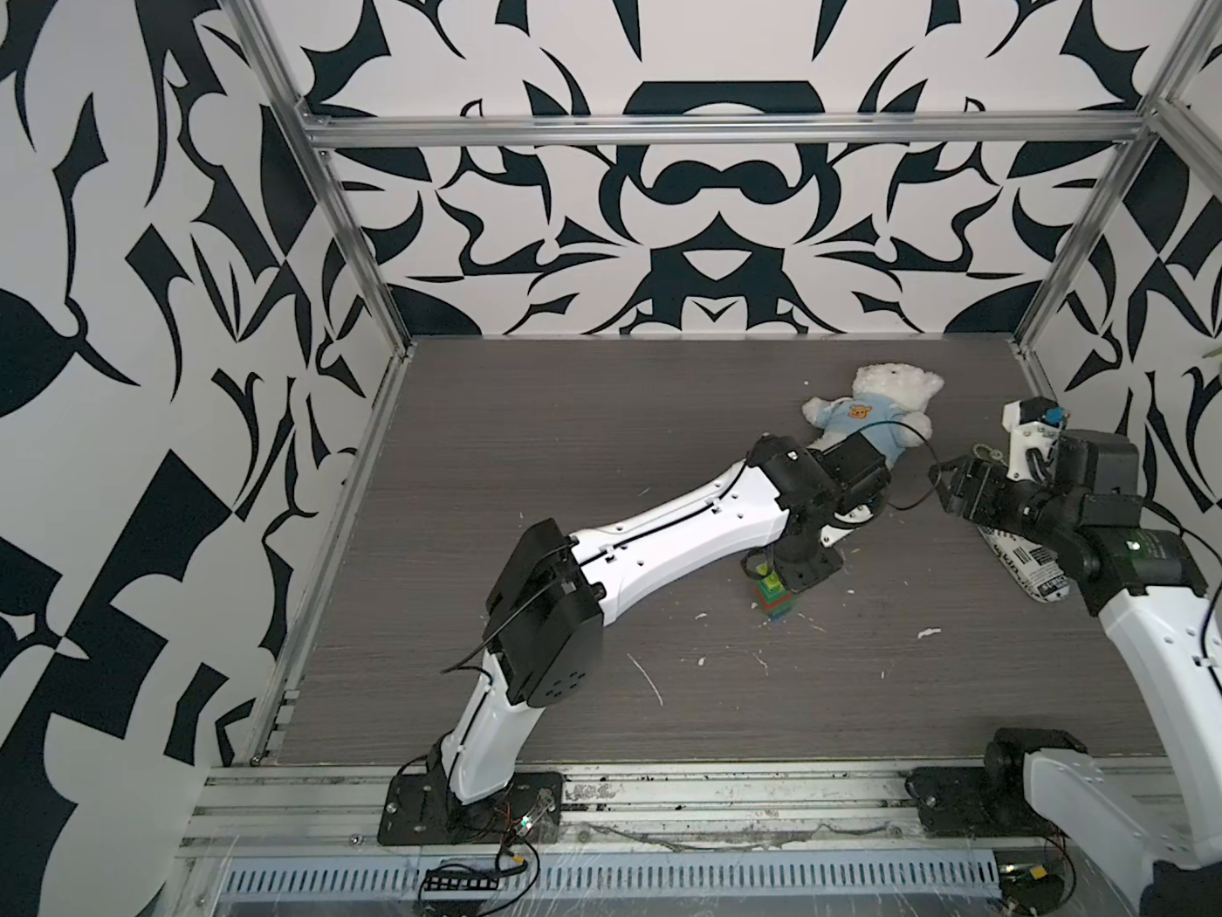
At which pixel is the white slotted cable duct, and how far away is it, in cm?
(868, 872), 72.0 cm
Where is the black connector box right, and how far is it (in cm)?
(1026, 885), 73.0 cm
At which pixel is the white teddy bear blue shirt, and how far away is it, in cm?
(884, 407), 101.4 cm
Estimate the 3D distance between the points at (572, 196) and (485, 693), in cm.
75.6
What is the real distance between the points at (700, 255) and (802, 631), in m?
0.628
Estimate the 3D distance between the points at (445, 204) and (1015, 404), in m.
0.875
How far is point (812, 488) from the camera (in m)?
0.563
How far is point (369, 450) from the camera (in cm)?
113.3
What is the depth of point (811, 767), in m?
0.789
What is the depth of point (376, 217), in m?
1.063
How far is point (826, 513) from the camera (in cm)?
59.5
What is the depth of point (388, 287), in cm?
117.5
